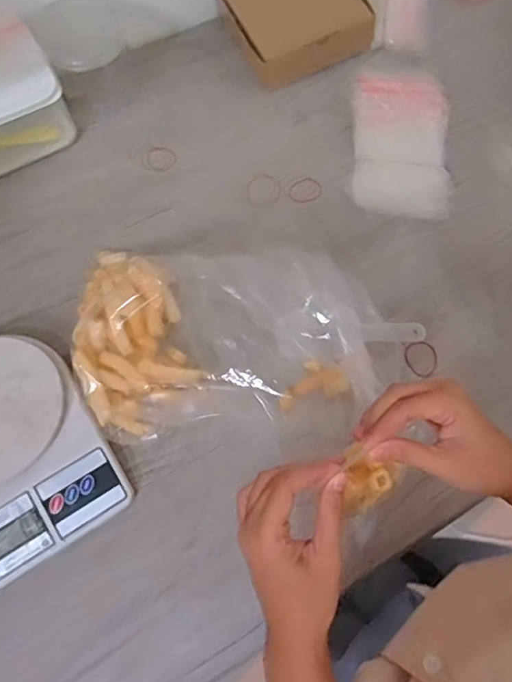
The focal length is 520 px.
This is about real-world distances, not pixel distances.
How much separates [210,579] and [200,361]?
207 millimetres

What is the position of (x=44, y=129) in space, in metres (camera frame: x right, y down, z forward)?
(-0.255, -0.256, 0.615)

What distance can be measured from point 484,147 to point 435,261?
174 millimetres

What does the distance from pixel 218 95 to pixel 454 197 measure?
12.76 inches

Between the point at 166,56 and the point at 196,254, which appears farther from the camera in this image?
the point at 166,56

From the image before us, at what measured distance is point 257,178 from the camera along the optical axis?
2.028 feet

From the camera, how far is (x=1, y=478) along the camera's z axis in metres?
0.500

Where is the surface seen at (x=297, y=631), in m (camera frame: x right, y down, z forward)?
(0.027, 0.182, 0.346)

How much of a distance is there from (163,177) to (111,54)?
16.0 cm

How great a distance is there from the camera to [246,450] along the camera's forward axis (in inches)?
21.20

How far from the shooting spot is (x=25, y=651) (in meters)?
0.494

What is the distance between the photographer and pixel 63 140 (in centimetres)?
62.1

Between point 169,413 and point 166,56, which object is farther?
point 166,56

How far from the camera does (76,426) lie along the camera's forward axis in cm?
51.3

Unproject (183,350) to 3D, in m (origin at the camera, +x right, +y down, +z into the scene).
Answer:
(-0.075, 0.009, 0.548)

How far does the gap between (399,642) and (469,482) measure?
0.395ft

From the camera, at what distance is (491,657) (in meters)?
0.290

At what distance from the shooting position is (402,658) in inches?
13.94

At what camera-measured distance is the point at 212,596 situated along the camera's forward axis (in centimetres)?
51.8

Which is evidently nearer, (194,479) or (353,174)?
(194,479)

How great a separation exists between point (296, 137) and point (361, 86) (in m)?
0.110
